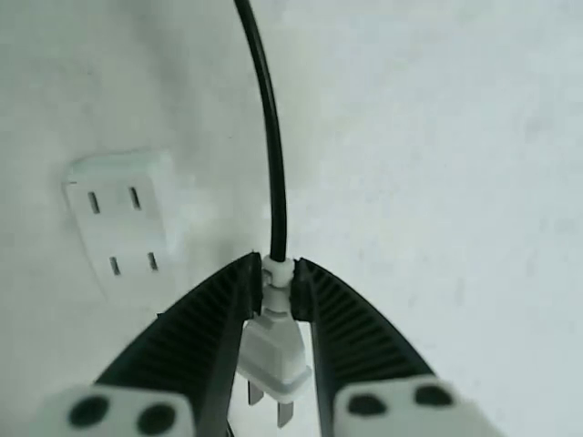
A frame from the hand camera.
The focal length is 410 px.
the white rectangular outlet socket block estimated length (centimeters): 5.8
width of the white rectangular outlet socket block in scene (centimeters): 3.6
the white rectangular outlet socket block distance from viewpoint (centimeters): 14.8
